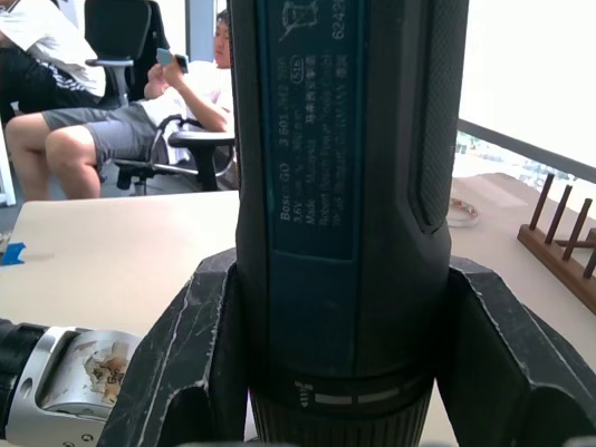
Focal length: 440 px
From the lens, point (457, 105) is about 6.3 cm away.
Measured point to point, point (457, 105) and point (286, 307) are 4.1 cm apart.
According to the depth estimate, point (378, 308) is 6.8 cm from the camera.
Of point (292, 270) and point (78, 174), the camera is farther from point (78, 174).
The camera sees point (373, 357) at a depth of 7.2 cm.
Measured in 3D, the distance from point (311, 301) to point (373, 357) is 1.4 cm.
